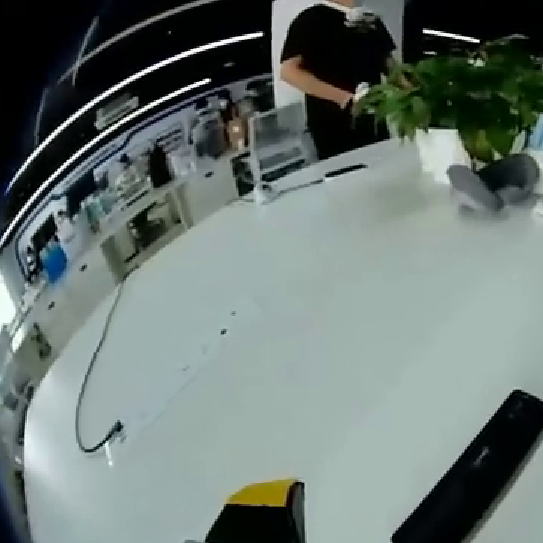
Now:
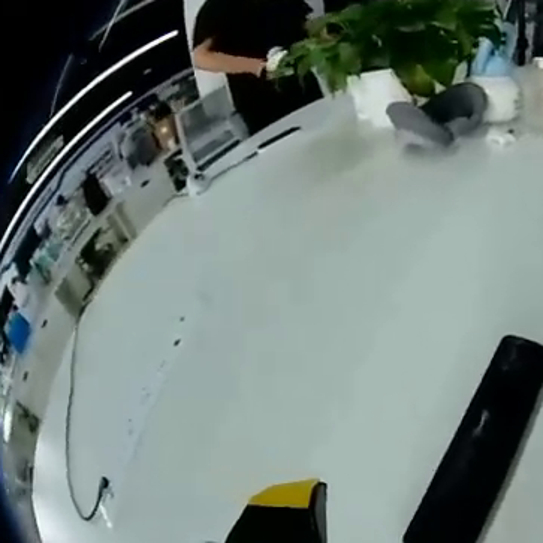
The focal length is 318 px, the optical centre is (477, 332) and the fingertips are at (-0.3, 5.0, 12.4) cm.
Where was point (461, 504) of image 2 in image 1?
[449, 518]
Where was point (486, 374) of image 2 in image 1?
[493, 418]
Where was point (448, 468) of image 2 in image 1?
[444, 487]
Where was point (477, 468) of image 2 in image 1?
[470, 491]
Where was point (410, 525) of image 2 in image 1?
[400, 527]
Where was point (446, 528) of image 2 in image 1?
[430, 535]
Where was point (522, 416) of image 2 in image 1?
[518, 456]
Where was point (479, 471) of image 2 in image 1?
[471, 494]
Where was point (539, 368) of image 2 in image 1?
[539, 420]
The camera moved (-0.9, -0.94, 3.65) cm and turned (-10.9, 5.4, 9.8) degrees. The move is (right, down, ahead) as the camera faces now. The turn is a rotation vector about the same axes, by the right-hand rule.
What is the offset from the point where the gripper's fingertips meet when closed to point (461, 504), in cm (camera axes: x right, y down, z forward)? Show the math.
Match in image 1: (449, 518)
Lens distortion: too large to triangulate
Depth: about 15.5 cm
Right of the camera: about -0.9 cm
Down from the camera: about 9.4 cm
Offset = (right, down, depth) - fingertips = (-0.9, 9.4, 15.5) - (-0.3, 5.0, 12.4) = (-0.6, 4.4, 3.1) cm
Between the fingers? no
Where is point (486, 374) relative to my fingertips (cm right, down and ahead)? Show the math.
Match in image 1: (493, 418)
Lens distortion: too large to triangulate
Depth: about 20.2 cm
Right of the camera = (x - centre x) * depth / focal length = (486 - 477) * 20.2 / 318 = 0.6 cm
Down from the camera = (y - centre y) * depth / focal length = (374 - 332) * 20.2 / 318 = 2.7 cm
Offset = (right, down, depth) - fingertips = (0.6, 2.7, 20.2) - (-0.3, 5.0, 12.4) = (0.9, -2.3, 7.8) cm
Between the fingers? no
